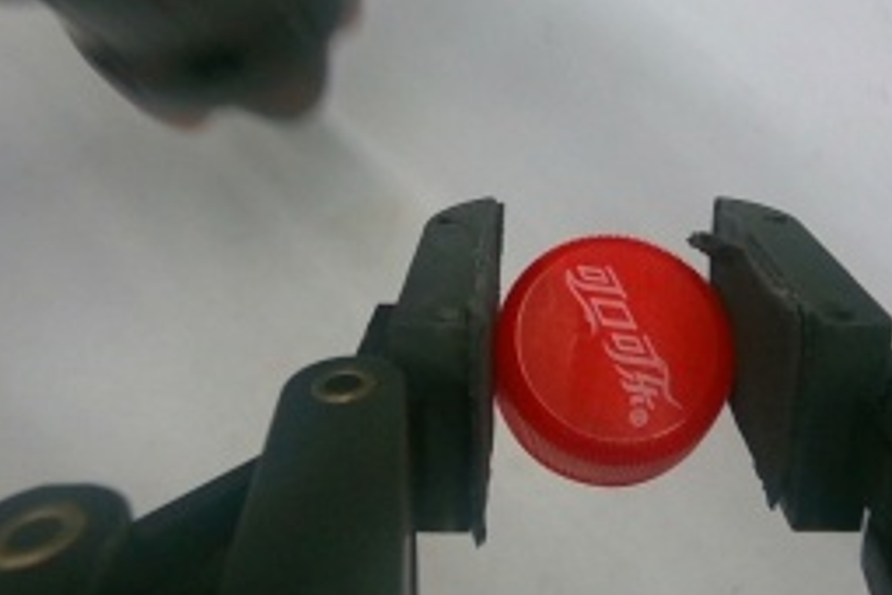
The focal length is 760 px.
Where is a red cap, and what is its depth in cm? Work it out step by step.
Position in the image: (613, 323)
Edge pixels: (613, 239), (613, 484)
Apparent size = 484 - 239 = 245 px
Physical size ≈ 2.7 cm
Depth = focal length * physical size / apparent size = 760 * 2.7 / 245 = 8.4 cm
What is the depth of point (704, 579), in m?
0.18
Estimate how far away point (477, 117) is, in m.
0.23
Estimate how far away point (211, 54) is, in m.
0.14
